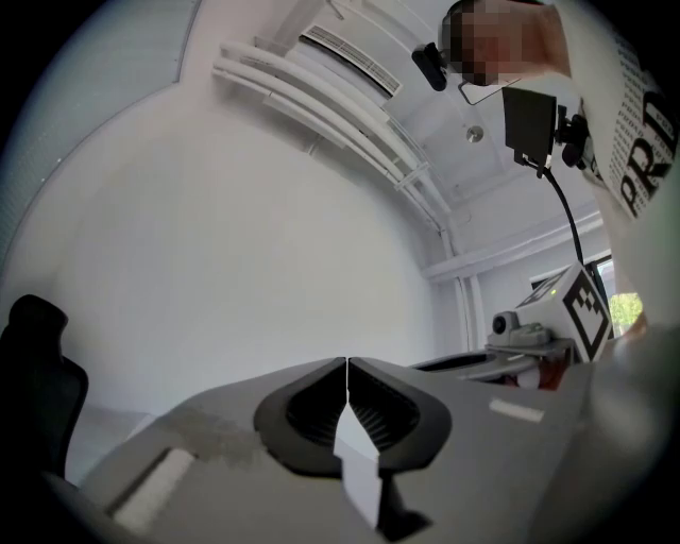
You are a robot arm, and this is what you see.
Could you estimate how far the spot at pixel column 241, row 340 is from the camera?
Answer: Depth: 61.9 centimeters.
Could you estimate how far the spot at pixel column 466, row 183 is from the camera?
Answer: Depth: 186.1 centimeters.
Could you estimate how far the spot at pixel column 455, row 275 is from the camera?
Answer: Depth: 166.0 centimeters.
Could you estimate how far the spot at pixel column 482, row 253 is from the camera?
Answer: Depth: 134.9 centimeters.
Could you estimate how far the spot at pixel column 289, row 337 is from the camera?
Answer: Depth: 75.6 centimeters.
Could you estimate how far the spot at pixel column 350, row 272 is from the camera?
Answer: Depth: 113.1 centimeters.
